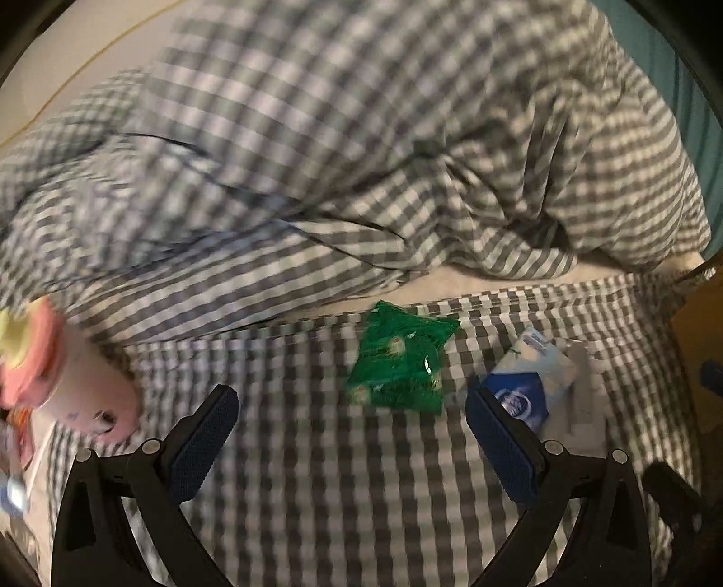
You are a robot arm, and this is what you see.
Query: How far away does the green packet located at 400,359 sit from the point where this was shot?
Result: about 18.5 centimeters
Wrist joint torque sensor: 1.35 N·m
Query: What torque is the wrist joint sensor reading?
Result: The wrist joint sensor reads 1.35 N·m.
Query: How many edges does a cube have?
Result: Twelve edges.
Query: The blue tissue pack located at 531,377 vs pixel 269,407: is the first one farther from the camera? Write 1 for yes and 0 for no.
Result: 0
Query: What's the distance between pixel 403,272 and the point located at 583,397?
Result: about 18.3 centimeters
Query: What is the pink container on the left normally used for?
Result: It is normally used for holding a drink.
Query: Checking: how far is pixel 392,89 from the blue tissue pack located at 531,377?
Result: about 18.6 centimeters
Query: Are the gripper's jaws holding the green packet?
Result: No, the green packet is lying on the checked fabric.
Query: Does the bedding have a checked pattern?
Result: Yes, it does.
